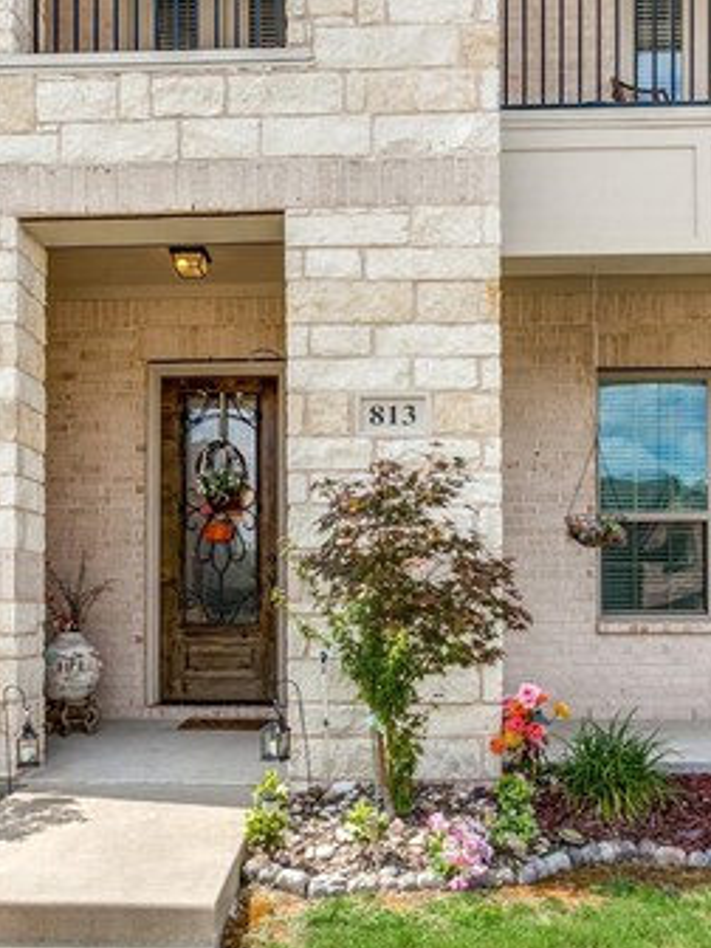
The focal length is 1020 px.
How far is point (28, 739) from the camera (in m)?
5.367
